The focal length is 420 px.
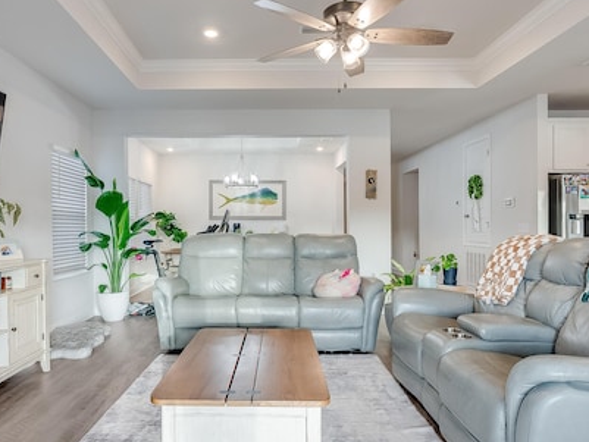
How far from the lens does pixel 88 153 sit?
521 cm

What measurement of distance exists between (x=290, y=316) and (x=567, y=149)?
3840mm

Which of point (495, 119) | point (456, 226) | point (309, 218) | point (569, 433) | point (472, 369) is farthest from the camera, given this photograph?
point (309, 218)

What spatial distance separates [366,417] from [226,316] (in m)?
1.52

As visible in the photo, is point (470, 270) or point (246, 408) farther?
point (470, 270)

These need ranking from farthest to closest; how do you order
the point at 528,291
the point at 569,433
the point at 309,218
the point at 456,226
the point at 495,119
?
the point at 309,218, the point at 456,226, the point at 495,119, the point at 528,291, the point at 569,433

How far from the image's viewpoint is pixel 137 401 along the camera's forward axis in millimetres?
2595

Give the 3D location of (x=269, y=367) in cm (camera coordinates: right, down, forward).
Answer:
(-13, 72, 203)

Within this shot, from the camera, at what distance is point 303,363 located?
210 centimetres

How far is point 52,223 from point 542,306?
436 cm

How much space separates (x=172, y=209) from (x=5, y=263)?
565 cm

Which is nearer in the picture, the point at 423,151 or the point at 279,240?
the point at 279,240

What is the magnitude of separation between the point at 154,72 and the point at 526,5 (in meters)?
3.52

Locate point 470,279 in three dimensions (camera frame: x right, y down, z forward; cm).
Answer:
(264, 90, 665)

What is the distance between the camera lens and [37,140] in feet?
13.0

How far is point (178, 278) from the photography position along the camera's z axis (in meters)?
3.87

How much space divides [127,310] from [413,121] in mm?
4700

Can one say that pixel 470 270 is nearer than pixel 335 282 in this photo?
No

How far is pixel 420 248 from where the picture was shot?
8864 millimetres

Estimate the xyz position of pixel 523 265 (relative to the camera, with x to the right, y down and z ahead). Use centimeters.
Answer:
(146, 29, 286)

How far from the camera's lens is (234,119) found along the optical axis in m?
5.42

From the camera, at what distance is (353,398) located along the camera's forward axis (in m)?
2.71

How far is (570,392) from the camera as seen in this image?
1.51 meters
